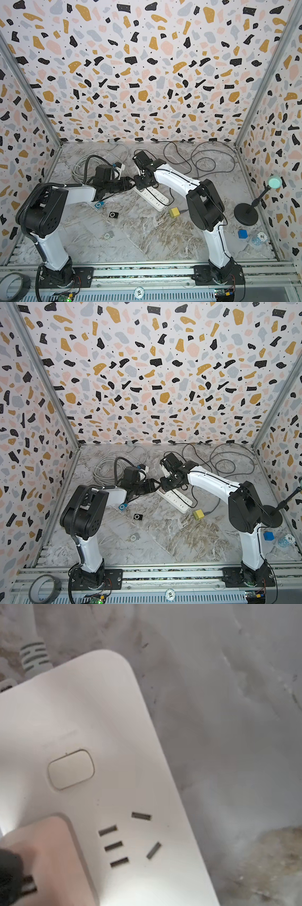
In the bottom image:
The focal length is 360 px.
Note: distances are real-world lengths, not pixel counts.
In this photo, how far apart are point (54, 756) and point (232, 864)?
0.095 m

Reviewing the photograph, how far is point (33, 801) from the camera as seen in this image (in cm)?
13.7

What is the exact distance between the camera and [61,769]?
0.454ft

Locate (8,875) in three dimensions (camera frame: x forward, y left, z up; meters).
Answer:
(0.083, 0.035, -0.028)

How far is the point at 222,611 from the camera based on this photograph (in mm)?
176

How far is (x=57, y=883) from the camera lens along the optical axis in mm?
97

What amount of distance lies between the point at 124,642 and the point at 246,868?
11.2 cm

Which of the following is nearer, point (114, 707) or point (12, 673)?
point (114, 707)

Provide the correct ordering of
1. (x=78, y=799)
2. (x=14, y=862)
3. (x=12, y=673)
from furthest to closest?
1. (x=12, y=673)
2. (x=78, y=799)
3. (x=14, y=862)

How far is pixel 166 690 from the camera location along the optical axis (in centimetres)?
17.3

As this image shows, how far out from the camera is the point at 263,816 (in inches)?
7.04

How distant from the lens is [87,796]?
14.0 cm

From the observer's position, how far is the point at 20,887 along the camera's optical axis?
9.0cm

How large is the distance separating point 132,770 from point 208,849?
5.8 cm

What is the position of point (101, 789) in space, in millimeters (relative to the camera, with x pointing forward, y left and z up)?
(141, 20, -13)

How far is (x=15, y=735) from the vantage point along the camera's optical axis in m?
0.137

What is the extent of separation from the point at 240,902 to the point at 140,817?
0.069 metres

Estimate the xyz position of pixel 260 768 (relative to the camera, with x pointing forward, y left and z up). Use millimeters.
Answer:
(178, -46, -6)

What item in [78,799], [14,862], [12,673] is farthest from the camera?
[12,673]

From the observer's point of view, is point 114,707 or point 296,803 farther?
point 296,803

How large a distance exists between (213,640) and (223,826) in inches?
3.13
